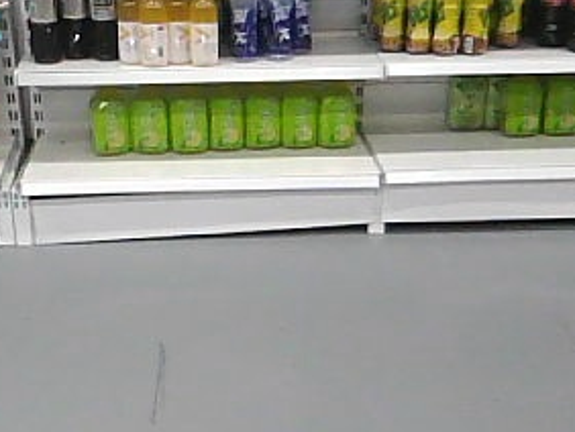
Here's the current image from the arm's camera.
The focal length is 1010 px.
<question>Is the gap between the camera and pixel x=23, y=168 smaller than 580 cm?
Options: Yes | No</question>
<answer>Yes</answer>
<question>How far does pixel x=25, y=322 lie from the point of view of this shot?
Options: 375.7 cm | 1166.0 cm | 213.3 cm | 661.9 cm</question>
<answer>213.3 cm</answer>
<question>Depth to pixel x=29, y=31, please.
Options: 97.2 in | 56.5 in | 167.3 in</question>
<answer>97.2 in</answer>
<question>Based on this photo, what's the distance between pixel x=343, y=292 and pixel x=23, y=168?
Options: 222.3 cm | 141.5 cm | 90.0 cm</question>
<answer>90.0 cm</answer>
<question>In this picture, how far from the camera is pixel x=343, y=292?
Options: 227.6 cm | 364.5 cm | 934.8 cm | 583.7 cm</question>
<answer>227.6 cm</answer>
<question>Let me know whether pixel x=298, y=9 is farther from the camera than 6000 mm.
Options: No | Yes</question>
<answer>No</answer>
